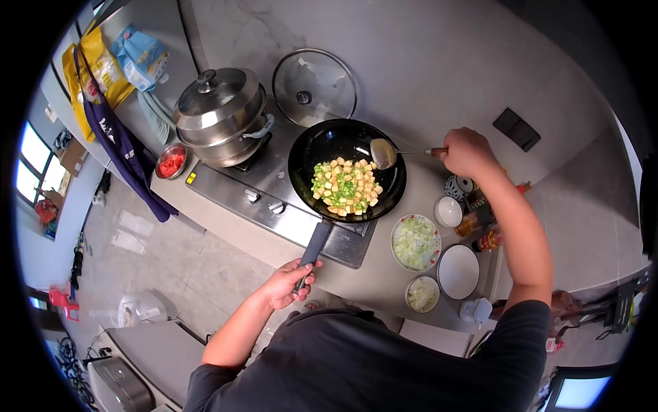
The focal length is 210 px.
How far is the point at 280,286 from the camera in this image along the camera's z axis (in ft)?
1.240

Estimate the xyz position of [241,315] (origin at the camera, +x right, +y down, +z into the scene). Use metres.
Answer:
(-0.190, 0.213, 0.344)

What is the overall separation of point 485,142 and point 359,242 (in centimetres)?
46.5

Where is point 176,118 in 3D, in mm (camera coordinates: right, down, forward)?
(-435, -241, 407)

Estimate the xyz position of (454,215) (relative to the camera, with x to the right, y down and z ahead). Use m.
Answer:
(0.427, 0.027, 0.680)

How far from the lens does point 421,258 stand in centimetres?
64.5

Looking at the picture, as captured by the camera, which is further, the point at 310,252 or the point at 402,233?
the point at 402,233

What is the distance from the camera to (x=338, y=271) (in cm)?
63.8

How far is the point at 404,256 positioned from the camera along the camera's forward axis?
0.632 m

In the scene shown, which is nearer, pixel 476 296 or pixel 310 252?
pixel 310 252

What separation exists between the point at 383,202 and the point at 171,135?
0.936 meters

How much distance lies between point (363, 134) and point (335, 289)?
50.2cm

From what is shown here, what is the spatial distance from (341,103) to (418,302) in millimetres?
710

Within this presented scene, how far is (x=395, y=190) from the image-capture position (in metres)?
0.566

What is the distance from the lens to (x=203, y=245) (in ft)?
4.406

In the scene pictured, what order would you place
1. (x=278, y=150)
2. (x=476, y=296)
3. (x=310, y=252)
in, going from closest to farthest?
(x=310, y=252) < (x=476, y=296) < (x=278, y=150)

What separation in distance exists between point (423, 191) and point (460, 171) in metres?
0.484

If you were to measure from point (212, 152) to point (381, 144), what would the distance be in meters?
0.515

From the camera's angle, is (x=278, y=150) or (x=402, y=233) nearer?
(x=402, y=233)

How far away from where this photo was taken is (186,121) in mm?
432

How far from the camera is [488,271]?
0.664m

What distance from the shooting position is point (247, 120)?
1.675ft

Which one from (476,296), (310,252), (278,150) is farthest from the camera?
(278,150)
